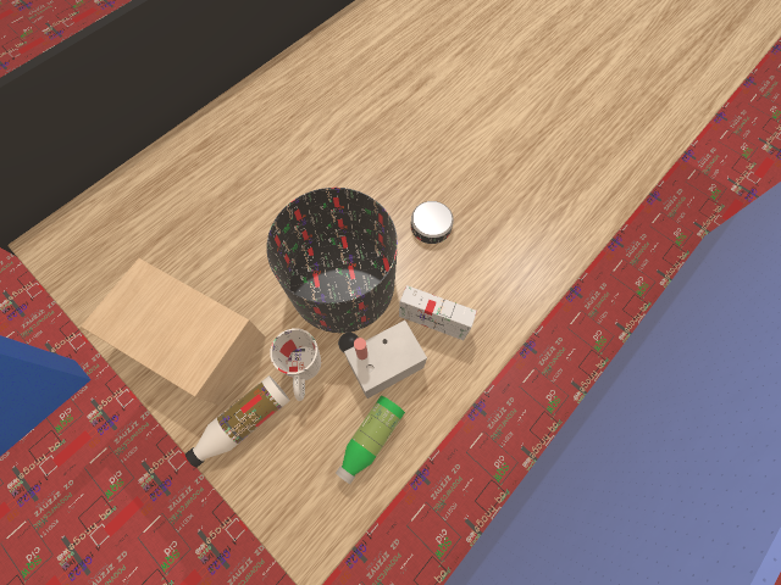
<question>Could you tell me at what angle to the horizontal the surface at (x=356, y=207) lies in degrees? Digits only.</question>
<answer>90</answer>
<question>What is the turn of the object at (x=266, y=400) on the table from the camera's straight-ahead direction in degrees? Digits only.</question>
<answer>48</answer>
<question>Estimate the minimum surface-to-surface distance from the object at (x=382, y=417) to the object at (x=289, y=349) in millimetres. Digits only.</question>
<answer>103</answer>
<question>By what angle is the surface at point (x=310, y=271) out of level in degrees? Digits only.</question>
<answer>0</answer>
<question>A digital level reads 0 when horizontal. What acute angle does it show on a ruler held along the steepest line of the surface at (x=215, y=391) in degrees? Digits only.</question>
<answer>90</answer>
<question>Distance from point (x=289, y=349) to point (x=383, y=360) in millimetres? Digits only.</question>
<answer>181</answer>
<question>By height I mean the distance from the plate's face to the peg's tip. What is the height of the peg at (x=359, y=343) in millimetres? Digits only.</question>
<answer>67</answer>
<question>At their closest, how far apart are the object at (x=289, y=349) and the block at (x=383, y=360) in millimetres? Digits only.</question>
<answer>43</answer>
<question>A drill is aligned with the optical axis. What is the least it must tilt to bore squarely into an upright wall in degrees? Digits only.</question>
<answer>68</answer>
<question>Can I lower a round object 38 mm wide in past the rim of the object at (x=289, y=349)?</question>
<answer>yes</answer>
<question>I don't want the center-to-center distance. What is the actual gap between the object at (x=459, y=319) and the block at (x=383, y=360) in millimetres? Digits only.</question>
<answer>27</answer>
